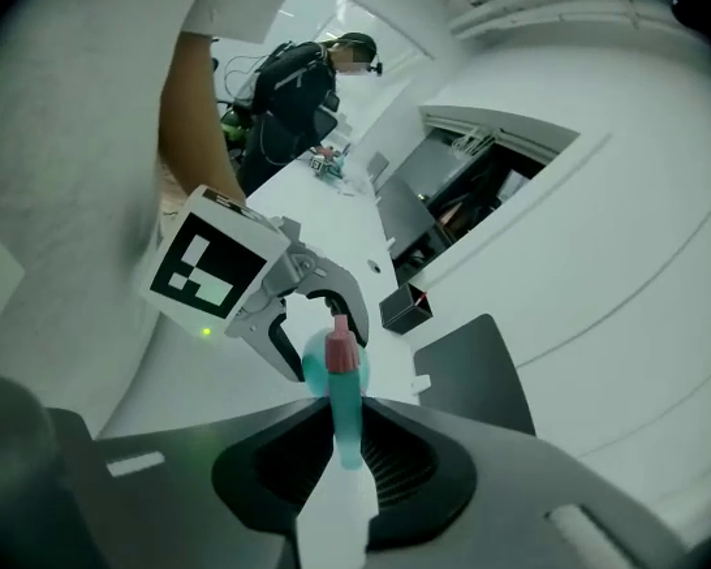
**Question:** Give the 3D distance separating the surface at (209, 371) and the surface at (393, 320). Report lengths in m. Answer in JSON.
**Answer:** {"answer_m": 0.419}

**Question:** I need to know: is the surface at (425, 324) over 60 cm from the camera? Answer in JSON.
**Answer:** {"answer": true}

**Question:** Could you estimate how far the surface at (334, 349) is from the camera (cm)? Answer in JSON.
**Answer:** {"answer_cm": 9.3}

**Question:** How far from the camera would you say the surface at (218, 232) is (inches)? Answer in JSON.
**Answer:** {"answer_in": 3.4}

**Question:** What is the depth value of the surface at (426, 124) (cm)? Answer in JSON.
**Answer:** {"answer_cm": 175.8}

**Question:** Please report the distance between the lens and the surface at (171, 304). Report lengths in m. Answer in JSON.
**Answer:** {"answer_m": 0.084}

